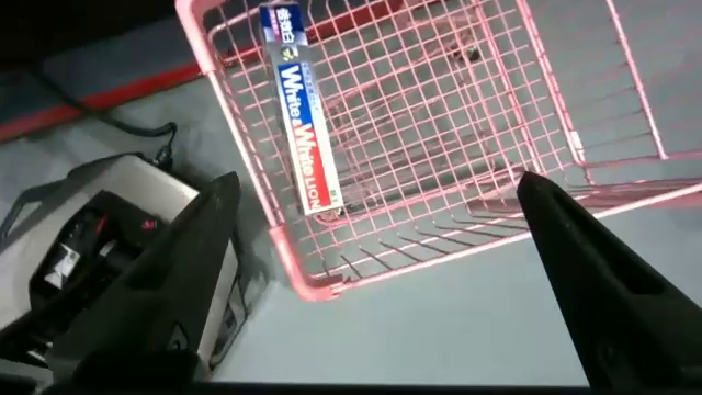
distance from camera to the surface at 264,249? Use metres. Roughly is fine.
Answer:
About 1.03 metres.
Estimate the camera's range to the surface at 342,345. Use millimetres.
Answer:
About 1079 millimetres from the camera.
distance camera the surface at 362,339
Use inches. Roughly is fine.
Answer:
The depth is 42 inches.
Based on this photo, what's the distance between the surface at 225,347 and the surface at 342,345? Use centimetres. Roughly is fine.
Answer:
~34 centimetres
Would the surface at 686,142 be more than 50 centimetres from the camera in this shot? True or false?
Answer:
True.
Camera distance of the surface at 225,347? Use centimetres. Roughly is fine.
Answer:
It's roughly 95 centimetres from the lens.
